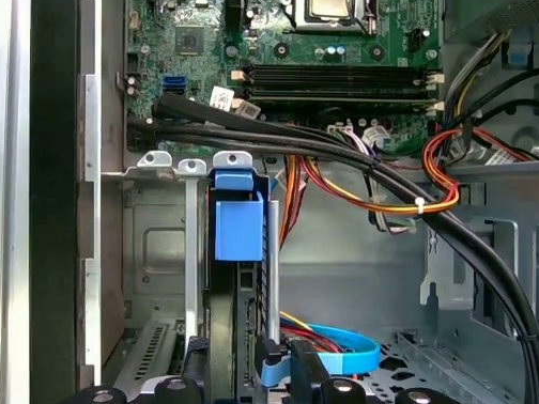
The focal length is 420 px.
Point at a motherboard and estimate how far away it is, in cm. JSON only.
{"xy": [302, 25], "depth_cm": 32.8}
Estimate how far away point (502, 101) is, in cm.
34.5
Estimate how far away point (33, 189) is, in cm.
16.9
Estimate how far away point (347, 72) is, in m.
0.325
